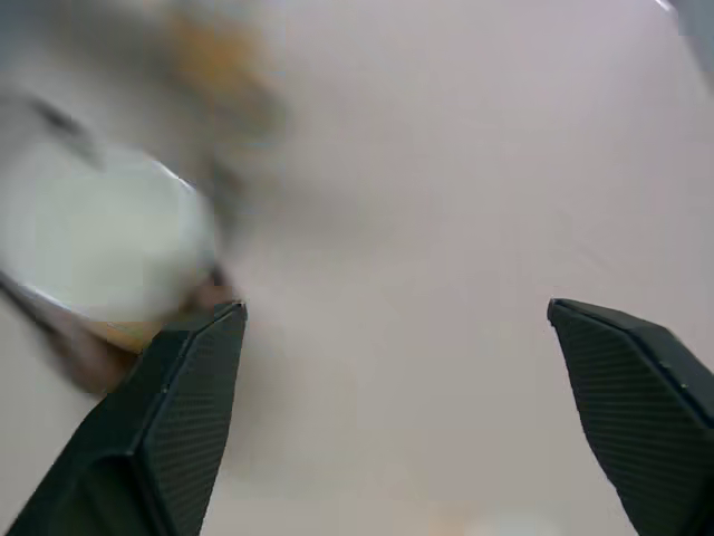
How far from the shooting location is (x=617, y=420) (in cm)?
7.7

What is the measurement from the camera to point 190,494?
6.9 centimetres

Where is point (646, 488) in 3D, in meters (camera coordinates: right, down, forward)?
(0.047, 0.035, 0.070)

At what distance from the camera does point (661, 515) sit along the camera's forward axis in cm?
6.6

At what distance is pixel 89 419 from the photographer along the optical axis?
60 mm

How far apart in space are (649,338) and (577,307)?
0.071ft

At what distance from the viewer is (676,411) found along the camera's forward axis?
0.06m

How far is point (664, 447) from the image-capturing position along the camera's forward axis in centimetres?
6.5

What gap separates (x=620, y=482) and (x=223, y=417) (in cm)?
7.3

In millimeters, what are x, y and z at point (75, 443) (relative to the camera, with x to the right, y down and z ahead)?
(-36, 23, 57)

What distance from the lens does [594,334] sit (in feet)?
0.28

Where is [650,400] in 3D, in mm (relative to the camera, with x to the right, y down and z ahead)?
(47, 20, 68)

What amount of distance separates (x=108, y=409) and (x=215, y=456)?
0.087 ft

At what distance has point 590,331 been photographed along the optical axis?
0.09 meters

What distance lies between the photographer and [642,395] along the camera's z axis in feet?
0.23
